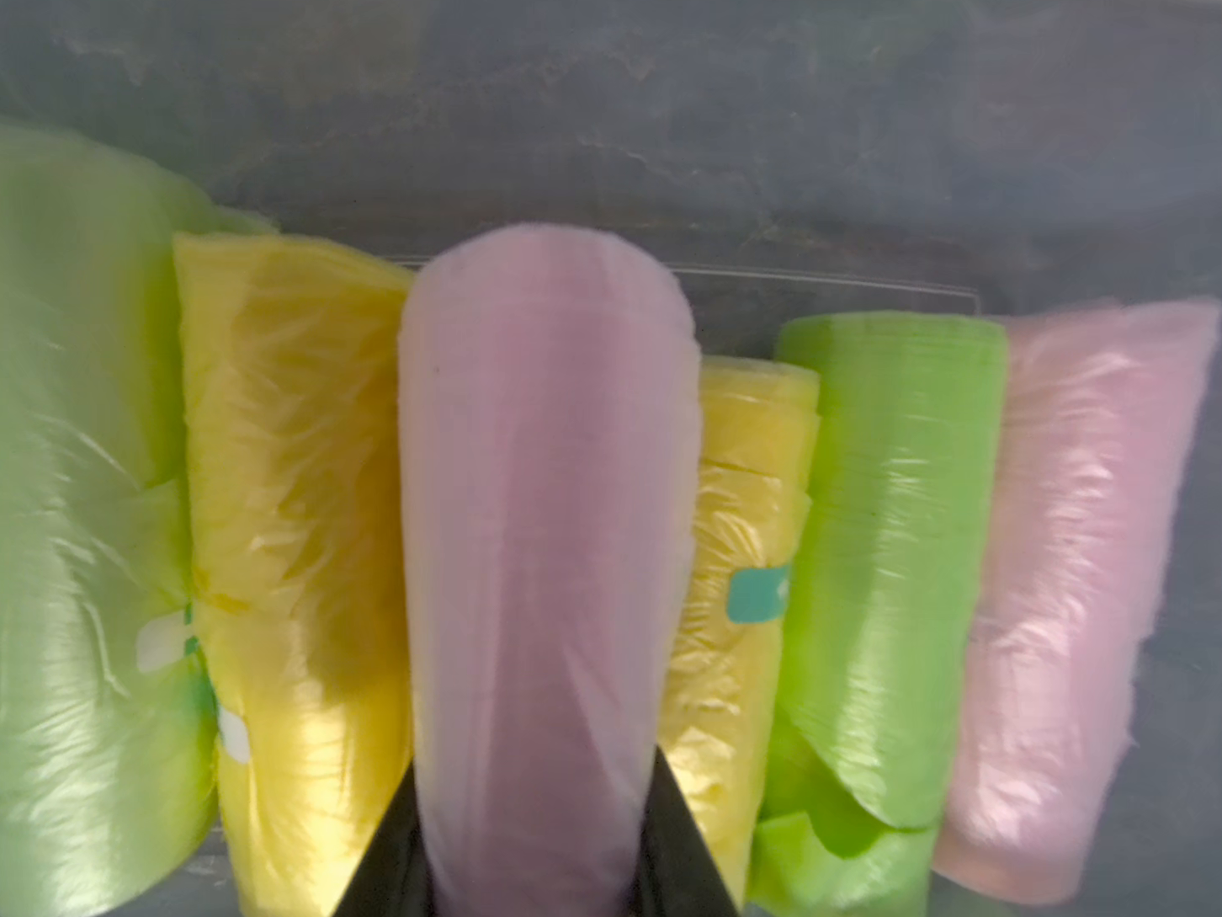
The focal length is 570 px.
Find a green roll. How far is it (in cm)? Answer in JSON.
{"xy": [52, 217], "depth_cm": 9.3}
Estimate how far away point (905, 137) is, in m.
0.158
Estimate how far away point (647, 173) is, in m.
0.150
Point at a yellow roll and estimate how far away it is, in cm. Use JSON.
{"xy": [294, 305], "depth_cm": 9.5}
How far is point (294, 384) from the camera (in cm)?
9.7
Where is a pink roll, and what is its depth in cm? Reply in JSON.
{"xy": [1107, 368], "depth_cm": 12.5}
